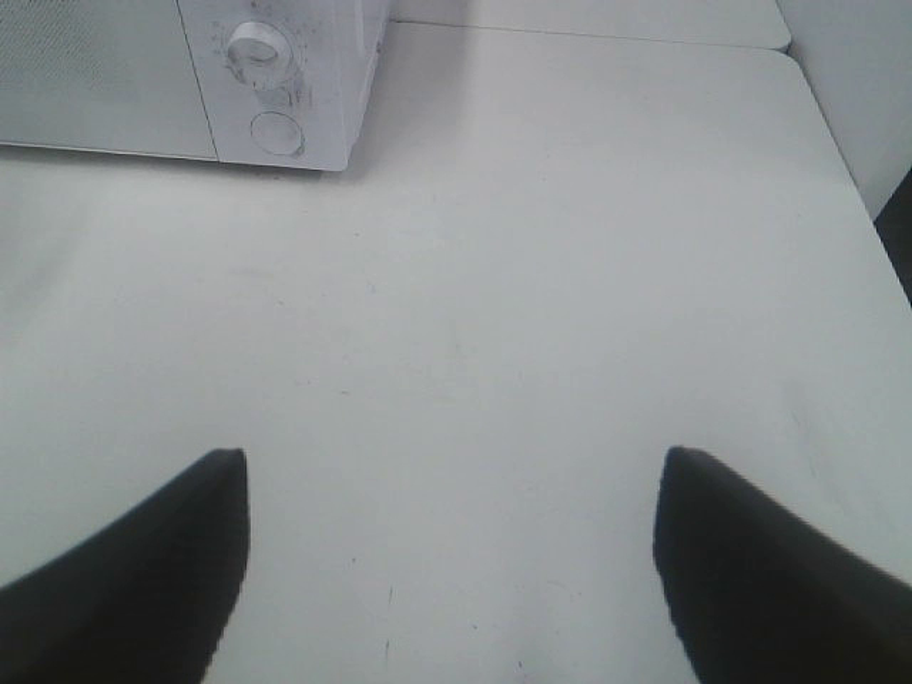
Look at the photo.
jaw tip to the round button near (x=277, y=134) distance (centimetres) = 42.3
